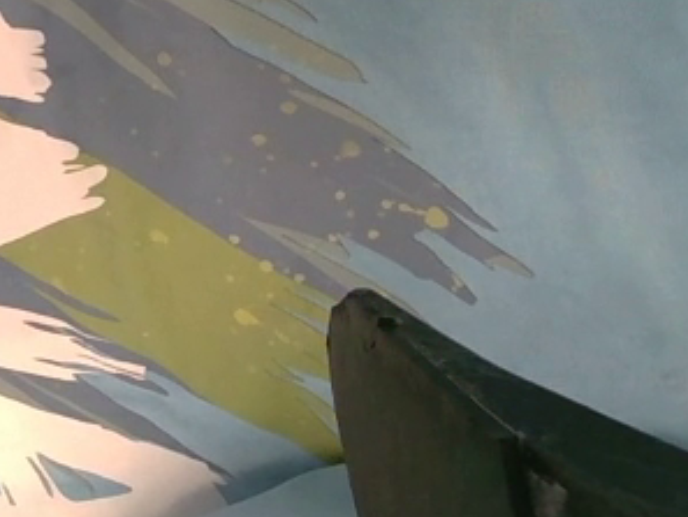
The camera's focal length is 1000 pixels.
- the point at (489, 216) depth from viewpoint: 21.6 centimeters
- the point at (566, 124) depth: 20.3 centimeters
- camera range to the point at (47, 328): 25.2 centimeters
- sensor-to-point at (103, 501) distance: 28.4 centimeters
